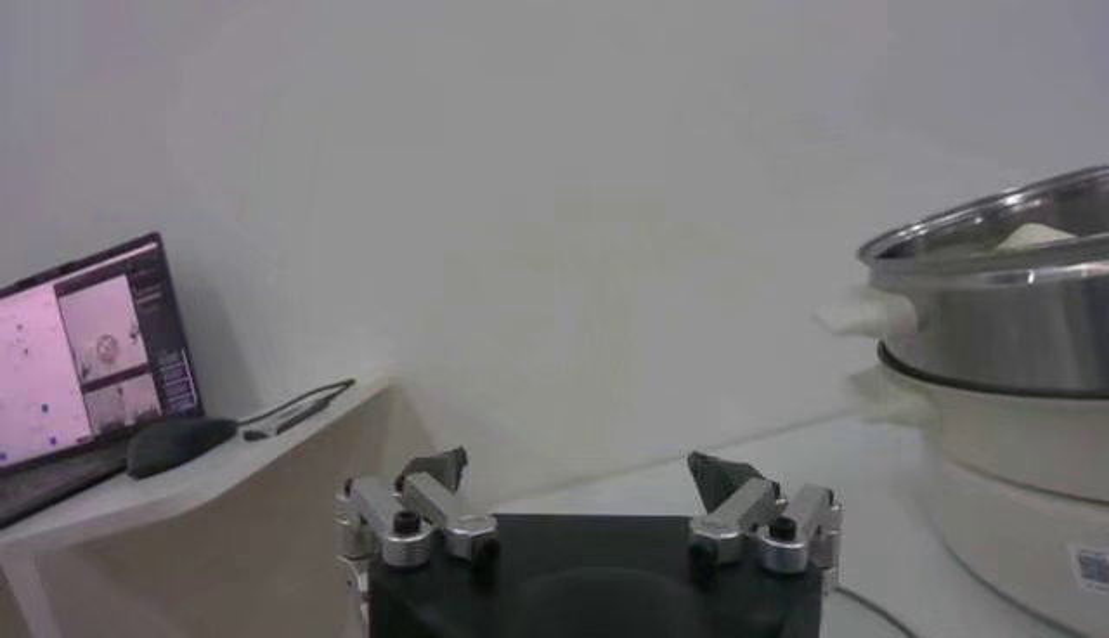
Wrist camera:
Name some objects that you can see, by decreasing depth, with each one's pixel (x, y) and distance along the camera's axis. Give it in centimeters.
laptop: [94, 352]; 73.9 cm
black computer mouse: [160, 448]; 52.0 cm
white electric steamer pot: [988, 318]; 29.1 cm

